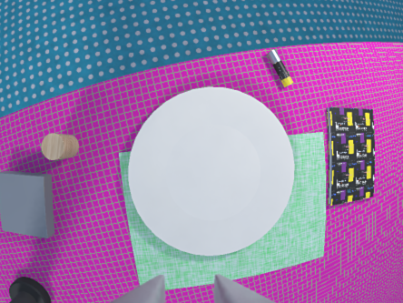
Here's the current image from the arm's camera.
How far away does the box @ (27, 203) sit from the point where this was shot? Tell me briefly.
The box @ (27, 203) sits 32.0 centimetres from the camera.
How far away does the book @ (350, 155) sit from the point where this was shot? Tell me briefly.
The book @ (350, 155) sits 42.0 centimetres from the camera.
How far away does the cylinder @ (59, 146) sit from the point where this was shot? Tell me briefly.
The cylinder @ (59, 146) sits 29.9 centimetres from the camera.
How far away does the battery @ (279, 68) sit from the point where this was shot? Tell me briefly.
The battery @ (279, 68) sits 38.8 centimetres from the camera.
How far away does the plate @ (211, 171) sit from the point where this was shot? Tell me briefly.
The plate @ (211, 171) sits 38.6 centimetres from the camera.
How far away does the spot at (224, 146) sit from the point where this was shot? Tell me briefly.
The spot at (224, 146) sits 38.8 centimetres from the camera.
